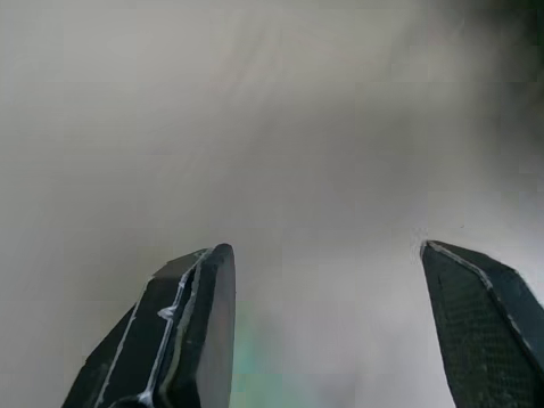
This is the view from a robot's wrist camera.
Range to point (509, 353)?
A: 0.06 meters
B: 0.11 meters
A
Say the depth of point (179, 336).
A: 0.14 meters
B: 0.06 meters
B
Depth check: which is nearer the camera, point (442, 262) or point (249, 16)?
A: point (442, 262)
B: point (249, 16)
A
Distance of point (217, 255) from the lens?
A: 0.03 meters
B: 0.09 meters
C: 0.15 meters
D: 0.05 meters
B
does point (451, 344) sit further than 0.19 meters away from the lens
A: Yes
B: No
B
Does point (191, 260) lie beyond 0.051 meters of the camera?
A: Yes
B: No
A
